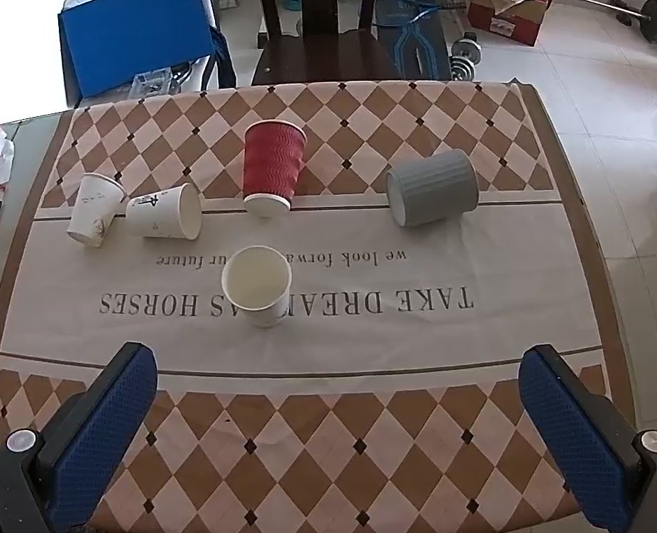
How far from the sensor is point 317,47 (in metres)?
1.287

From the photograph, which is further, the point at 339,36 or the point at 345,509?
the point at 339,36

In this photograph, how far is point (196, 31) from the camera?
113.6 cm

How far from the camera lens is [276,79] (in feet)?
3.954

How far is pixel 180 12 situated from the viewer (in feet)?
3.573

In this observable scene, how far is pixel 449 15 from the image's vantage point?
74.57 inches

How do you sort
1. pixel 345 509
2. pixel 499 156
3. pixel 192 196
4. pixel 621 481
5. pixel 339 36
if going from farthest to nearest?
pixel 339 36 > pixel 499 156 > pixel 192 196 > pixel 345 509 > pixel 621 481

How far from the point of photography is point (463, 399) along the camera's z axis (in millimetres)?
480

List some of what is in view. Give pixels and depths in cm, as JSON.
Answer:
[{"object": "red ribbed cup", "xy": [271, 168], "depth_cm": 55.1}, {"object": "white paper cup", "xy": [259, 285], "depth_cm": 49.9}, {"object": "grey ribbed cup", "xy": [433, 189], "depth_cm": 52.3}]

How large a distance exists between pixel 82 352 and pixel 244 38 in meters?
1.896

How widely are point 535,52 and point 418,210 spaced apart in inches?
75.20

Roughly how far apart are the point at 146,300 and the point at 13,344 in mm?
234

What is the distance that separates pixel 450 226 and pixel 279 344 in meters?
0.277

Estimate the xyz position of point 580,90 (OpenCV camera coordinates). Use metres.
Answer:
(1.219, -0.822, 1.732)

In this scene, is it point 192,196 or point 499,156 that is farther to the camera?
point 499,156

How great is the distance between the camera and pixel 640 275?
51.00 inches

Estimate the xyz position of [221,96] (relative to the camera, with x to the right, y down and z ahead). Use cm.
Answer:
(-19.0, -29.3, 70.9)

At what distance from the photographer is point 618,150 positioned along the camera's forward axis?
1559mm
